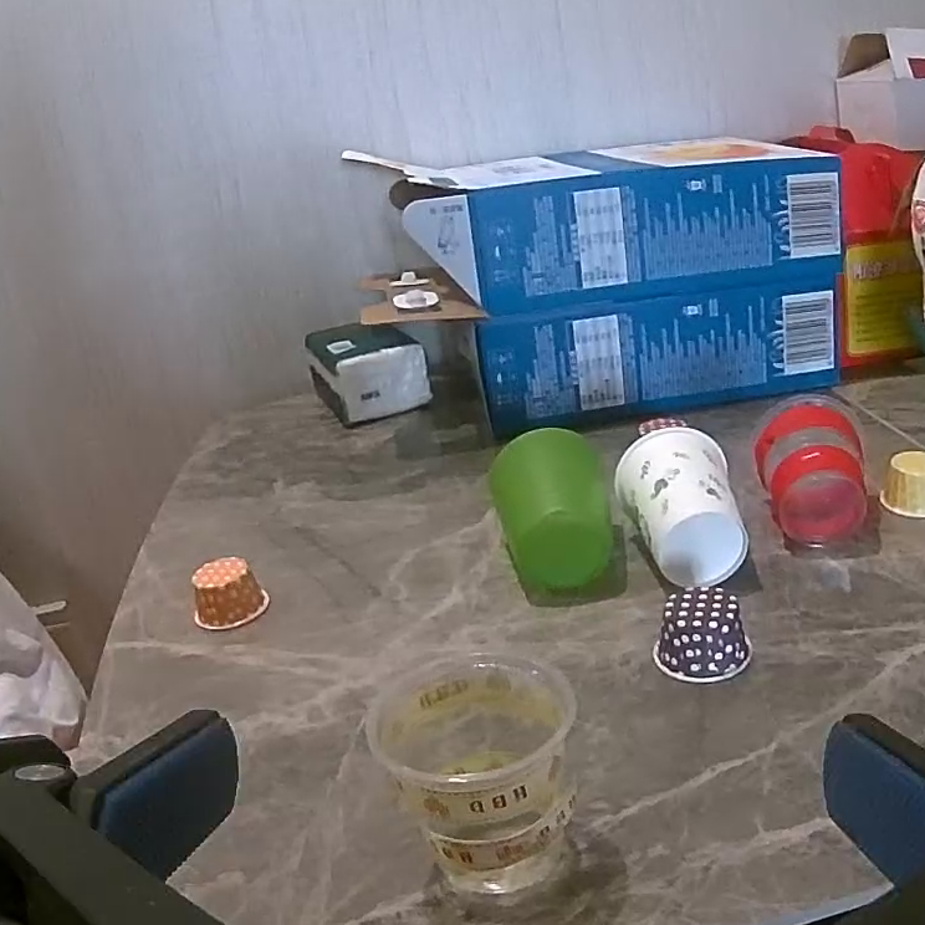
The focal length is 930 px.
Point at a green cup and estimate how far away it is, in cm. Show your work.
Position in the image: (546, 483)
Edge pixels: (502, 527), (609, 493)
Size in the image = √((609 - 502)² + (527 - 493)²) = 112 px
True size ≈ 6.4 cm
Depth = focal length · true size / size in the image = 930 · 6.4 / 112 = 53.1 cm
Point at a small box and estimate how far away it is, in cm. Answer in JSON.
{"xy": [657, 353], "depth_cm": 74.5}
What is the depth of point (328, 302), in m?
0.932
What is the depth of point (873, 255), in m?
0.761
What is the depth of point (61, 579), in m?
0.986
